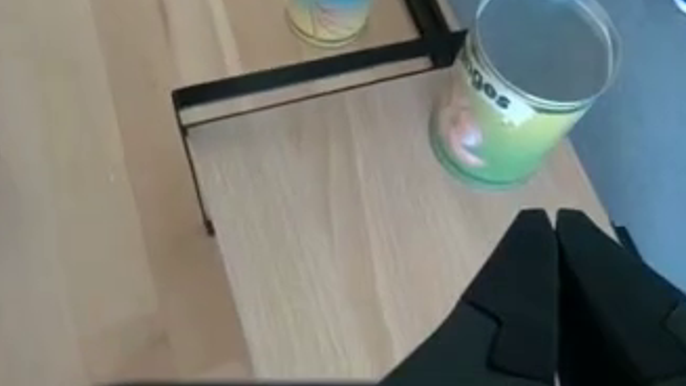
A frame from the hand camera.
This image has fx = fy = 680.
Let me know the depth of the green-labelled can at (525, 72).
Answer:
278 millimetres
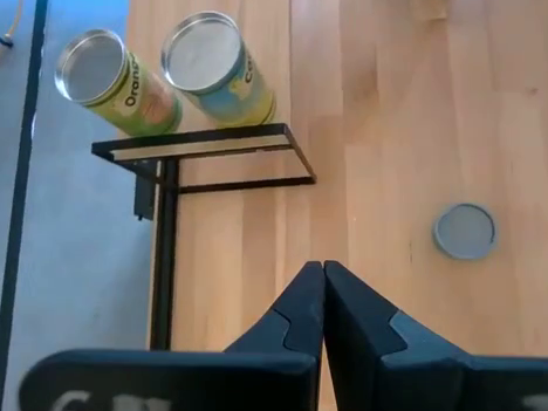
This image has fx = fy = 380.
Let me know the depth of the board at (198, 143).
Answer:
364 millimetres
